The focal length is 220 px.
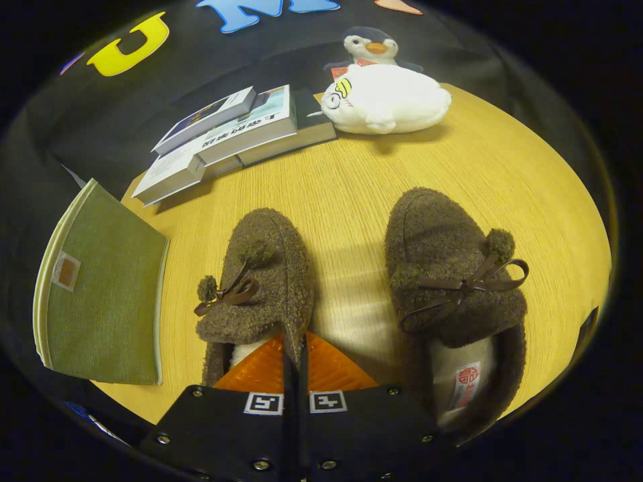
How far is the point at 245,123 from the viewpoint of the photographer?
28.6 cm

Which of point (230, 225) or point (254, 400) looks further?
point (230, 225)

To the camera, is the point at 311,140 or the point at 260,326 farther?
the point at 311,140

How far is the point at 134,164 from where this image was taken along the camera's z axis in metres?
0.580

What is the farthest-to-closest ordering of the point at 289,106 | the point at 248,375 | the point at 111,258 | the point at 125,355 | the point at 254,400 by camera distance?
the point at 289,106
the point at 111,258
the point at 125,355
the point at 248,375
the point at 254,400

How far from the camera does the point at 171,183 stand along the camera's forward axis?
287 millimetres

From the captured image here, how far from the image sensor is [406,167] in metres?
0.248

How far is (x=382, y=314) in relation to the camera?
17.5 cm

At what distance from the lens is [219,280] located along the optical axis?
23.5 centimetres

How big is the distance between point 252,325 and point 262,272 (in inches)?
1.70

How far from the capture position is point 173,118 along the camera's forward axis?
48.9 centimetres

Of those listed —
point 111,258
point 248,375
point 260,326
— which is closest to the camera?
point 248,375

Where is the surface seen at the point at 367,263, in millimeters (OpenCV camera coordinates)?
(43, 24, 202)

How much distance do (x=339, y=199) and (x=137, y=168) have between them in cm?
87.0

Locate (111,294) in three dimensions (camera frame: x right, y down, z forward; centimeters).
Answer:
(-23.9, 6.9, 15.8)

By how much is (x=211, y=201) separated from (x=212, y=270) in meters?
0.140

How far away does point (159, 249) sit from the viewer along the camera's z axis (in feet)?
0.880

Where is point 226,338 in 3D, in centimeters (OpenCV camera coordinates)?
(-5.8, 7.0, 11.6)

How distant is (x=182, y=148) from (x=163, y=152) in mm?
74

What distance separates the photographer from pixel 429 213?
0.464 ft

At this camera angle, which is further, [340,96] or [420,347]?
[340,96]

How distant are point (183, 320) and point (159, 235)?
16.1 centimetres

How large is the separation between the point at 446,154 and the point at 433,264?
0.722 ft
